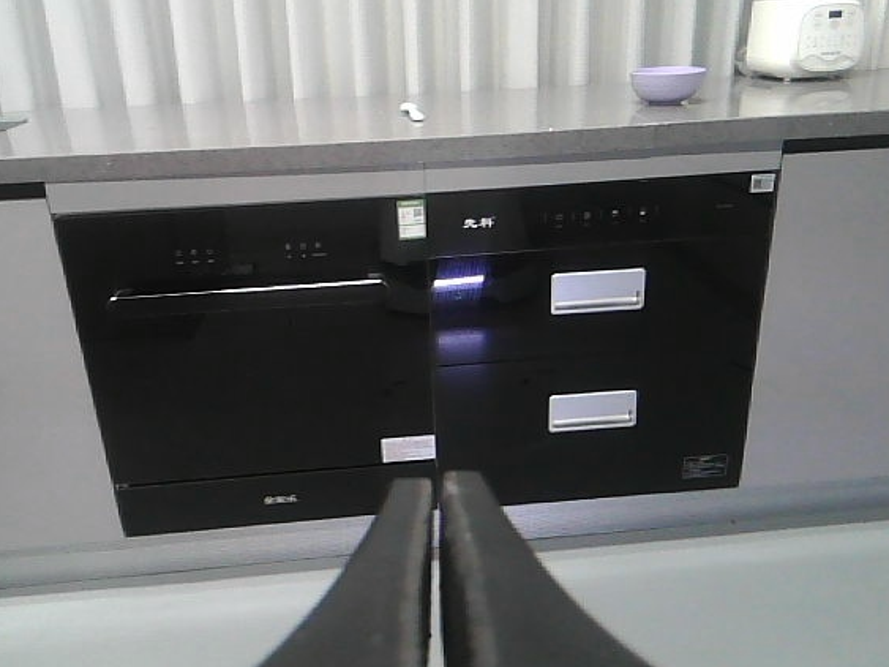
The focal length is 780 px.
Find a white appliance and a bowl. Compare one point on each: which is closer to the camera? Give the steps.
White appliance: pixel (807, 30), depth ≈ 160.7 cm
Bowl: pixel (660, 86), depth ≈ 138.9 cm
Comparison: 138.9 < 160.7
Closer to the camera: bowl
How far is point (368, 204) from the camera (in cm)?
126.7
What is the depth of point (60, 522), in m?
1.447
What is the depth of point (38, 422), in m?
1.359
